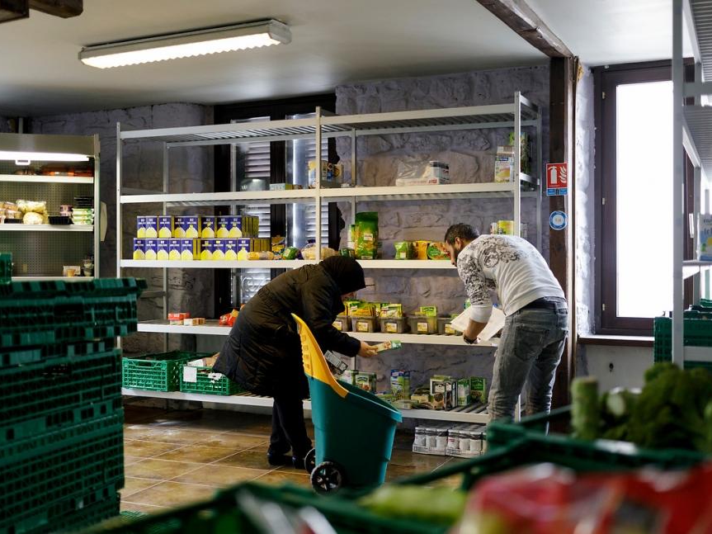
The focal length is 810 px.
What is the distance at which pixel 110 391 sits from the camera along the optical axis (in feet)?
9.82

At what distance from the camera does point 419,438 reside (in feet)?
18.8

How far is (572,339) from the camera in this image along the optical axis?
225 inches

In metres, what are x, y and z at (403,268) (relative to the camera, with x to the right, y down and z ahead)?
(0.37, 0.01, 6.23)

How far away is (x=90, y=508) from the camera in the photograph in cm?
285

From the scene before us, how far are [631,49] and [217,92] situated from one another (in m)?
3.44

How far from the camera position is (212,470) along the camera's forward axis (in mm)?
5167

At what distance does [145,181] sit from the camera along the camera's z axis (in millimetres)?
7671

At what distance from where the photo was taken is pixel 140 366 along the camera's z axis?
6679 mm

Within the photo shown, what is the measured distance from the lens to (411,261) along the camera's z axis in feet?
18.7

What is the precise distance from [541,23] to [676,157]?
102 inches

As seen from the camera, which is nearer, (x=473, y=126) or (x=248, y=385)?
(x=248, y=385)

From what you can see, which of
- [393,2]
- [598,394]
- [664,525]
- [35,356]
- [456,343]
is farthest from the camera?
[456,343]

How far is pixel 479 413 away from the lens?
5485 millimetres

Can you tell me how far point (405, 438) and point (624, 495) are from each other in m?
5.53

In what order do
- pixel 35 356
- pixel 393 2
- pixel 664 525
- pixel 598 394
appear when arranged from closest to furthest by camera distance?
1. pixel 664 525
2. pixel 598 394
3. pixel 35 356
4. pixel 393 2

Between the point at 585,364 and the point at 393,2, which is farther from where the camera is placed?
the point at 585,364

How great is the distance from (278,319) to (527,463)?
3.79 m

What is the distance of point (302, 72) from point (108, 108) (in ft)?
8.39

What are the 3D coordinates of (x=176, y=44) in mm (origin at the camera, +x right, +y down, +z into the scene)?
(-1148, -1417, 5167)

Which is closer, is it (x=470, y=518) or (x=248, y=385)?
(x=470, y=518)

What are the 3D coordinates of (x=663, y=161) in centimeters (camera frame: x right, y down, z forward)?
(224, -77, 589)

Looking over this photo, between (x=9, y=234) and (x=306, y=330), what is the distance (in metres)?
4.33
